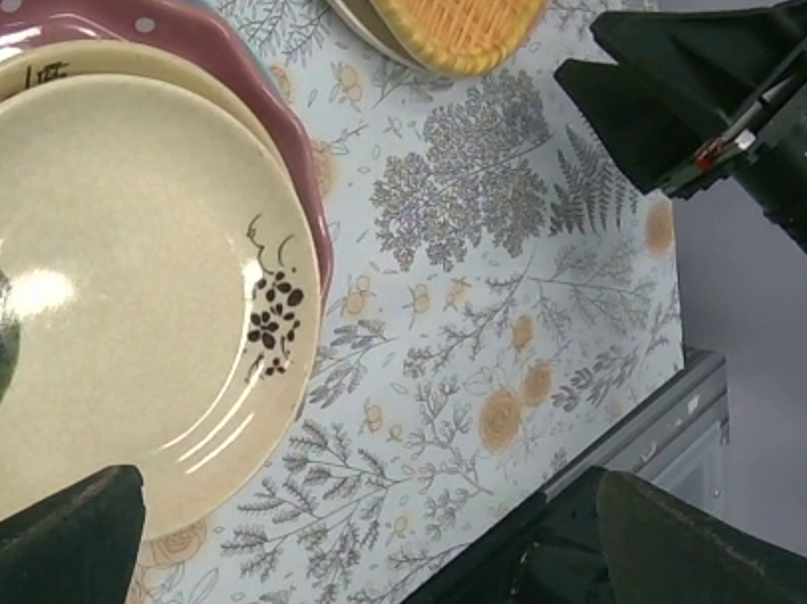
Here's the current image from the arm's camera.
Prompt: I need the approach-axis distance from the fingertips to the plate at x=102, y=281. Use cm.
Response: 11 centimeters

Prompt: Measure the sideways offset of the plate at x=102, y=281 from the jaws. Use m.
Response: Left: 0.09 meters

